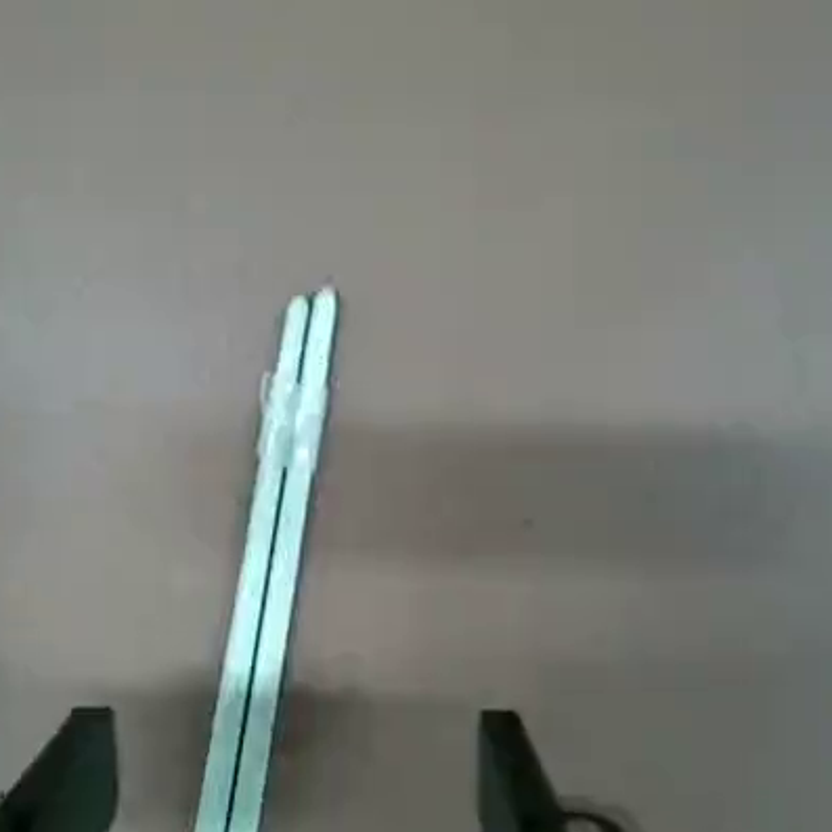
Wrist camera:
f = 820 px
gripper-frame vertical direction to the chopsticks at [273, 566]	Up.
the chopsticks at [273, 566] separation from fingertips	4.5 cm.
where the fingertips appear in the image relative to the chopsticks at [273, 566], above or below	Below.
